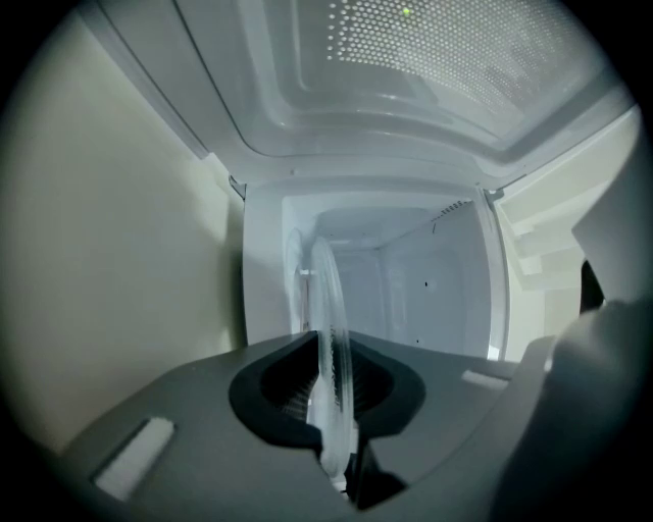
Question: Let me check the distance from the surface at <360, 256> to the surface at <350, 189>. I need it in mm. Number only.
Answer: 237

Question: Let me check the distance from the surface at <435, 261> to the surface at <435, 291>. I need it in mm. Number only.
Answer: 40

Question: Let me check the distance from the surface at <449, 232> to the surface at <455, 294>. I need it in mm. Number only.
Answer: 71

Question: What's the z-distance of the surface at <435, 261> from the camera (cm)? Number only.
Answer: 17.4

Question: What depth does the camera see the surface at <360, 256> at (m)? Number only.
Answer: 0.320

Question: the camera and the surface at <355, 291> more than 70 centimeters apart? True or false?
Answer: false

